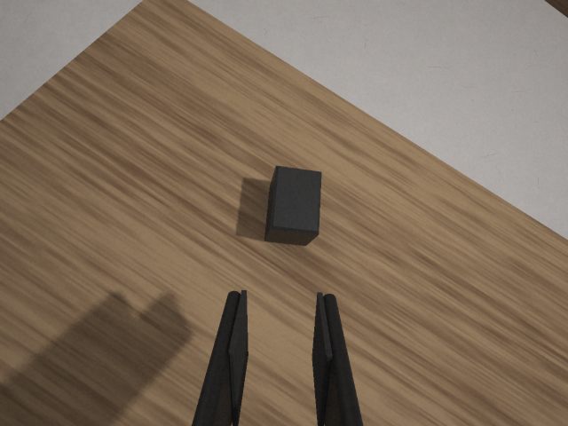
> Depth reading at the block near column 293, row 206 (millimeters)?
160
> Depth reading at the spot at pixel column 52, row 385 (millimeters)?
149
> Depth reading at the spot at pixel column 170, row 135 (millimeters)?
196
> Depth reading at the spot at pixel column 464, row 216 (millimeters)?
211
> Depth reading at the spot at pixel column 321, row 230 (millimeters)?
193
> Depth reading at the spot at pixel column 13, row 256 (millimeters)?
162
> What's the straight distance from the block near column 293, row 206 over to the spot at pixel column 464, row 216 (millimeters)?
126
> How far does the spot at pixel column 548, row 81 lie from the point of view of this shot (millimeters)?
264
